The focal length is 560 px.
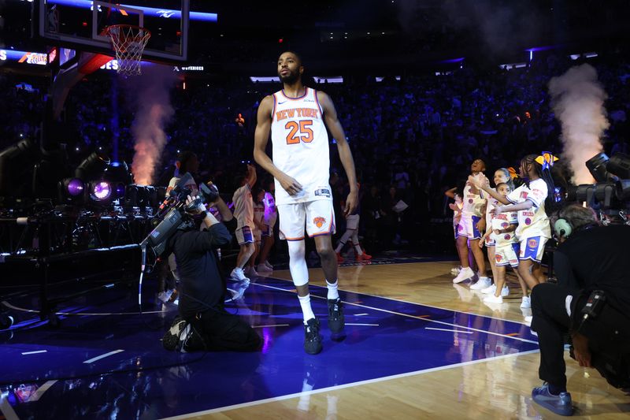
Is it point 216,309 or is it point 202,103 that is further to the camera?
point 202,103

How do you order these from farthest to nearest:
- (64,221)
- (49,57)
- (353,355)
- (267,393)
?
(49,57) > (64,221) > (353,355) > (267,393)

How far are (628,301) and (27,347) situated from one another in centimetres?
459

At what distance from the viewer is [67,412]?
322 centimetres

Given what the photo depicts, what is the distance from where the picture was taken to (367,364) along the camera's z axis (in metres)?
4.21

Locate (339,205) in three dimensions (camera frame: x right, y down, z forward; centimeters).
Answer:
(61, -12, 1372)

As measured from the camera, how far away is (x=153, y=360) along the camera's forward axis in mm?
4367

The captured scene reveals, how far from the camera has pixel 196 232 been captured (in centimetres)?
491

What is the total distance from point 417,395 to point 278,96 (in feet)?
9.03

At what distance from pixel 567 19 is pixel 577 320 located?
765 inches

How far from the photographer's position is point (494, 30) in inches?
835

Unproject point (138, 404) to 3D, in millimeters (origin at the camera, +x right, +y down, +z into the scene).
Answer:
(-1056, 1162, 3340)

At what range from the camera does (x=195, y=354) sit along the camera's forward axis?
4598 millimetres

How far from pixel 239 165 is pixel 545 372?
47.8ft

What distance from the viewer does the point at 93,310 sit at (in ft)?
21.6

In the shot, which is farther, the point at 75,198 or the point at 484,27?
the point at 484,27

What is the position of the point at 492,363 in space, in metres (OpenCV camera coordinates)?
(1.36, 1.18, 4.29)

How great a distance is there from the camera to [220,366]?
420 centimetres

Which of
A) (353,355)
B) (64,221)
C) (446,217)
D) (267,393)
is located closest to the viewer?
(267,393)

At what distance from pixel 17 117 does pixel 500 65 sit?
1814 cm

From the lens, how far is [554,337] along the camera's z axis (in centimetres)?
325

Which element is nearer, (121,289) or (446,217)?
(121,289)

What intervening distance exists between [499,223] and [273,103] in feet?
12.2
